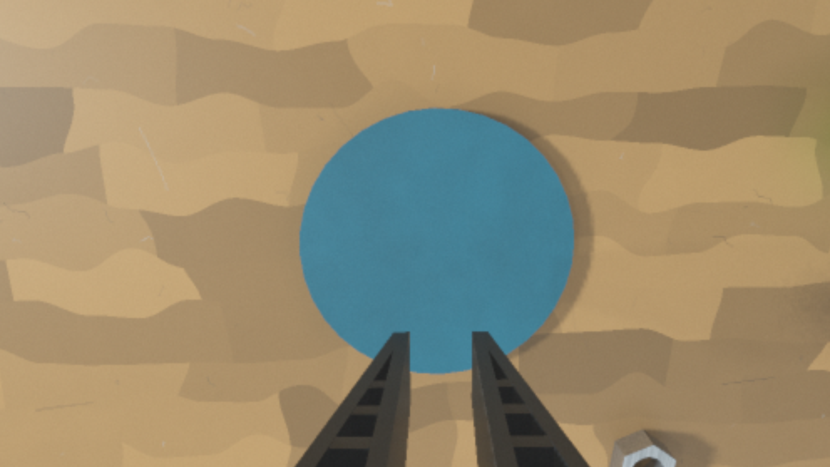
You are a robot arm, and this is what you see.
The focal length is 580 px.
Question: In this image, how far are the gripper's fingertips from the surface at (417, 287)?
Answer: Roughly 7.0 cm.

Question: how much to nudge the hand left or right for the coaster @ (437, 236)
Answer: Left 0.1 cm.

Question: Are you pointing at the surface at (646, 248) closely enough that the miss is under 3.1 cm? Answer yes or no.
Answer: No.

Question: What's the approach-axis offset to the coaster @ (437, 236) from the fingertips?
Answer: Roughly 7.0 cm.

